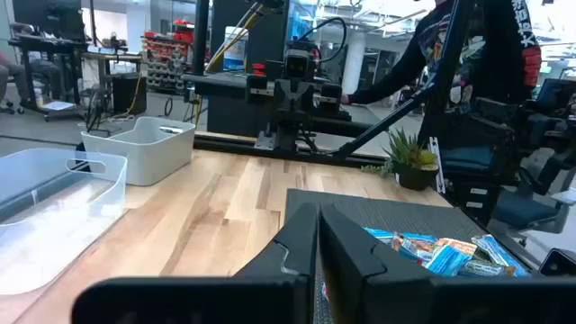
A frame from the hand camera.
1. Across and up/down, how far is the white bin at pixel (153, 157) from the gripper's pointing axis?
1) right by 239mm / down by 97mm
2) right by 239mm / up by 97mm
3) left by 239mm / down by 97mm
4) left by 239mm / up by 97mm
3
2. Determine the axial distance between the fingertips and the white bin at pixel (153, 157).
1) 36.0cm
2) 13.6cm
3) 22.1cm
1
